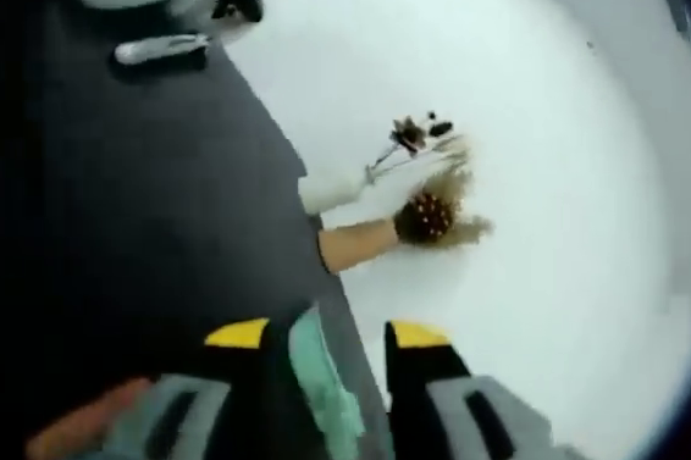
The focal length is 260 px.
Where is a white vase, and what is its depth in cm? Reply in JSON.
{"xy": [324, 192], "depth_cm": 45.4}
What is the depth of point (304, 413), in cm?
15.2
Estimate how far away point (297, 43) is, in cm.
74.6
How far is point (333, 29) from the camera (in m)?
0.738
